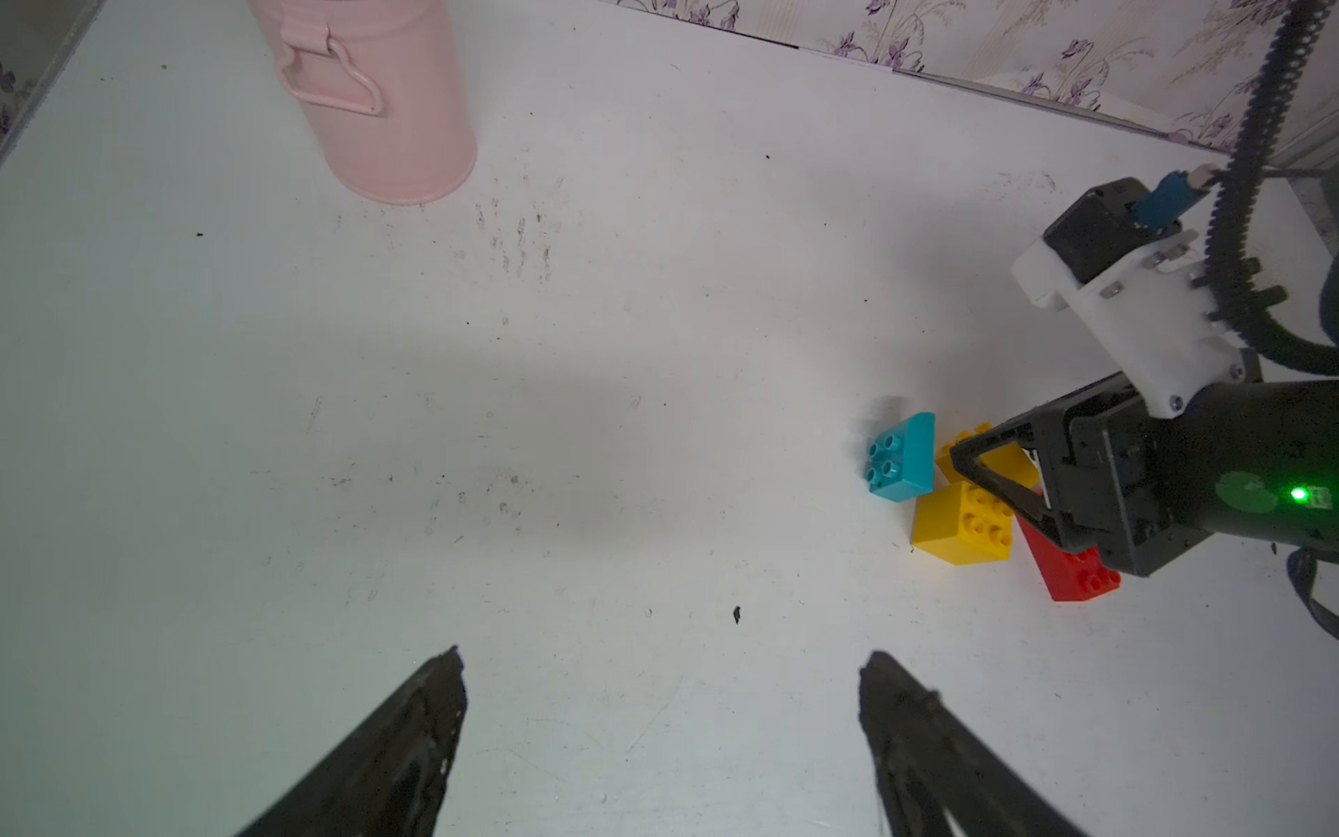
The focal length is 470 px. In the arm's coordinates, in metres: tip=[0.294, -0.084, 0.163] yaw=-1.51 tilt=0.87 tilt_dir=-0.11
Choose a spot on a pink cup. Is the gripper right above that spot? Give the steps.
Pink cup: at (385, 102)
Spot straight below the gripper: (602, 641)
Gap right in the image ~ -0.128 m
Gap up in the image ~ 0.244 m
Image right, in the arm's axes = (cos(yaw), sin(yaw)) = (cos(-1.51), sin(-1.51)) = (0.061, -0.998)
Image up, in the arm's axes = (-sin(yaw), cos(yaw)) = (0.998, 0.061)
Move = gap right * image right + gap up * image up = -0.128 * (0.061, -0.998) + 0.244 * (0.998, 0.061) = (0.236, 0.143) m
Target = tip + move = (0.294, -0.084) + (0.236, 0.143) = (0.530, 0.059) m
Length of the move = sqrt(0.236**2 + 0.143**2) = 0.276 m
Lined up (within 0.02 m)? 0.276 >= 0.02, so no
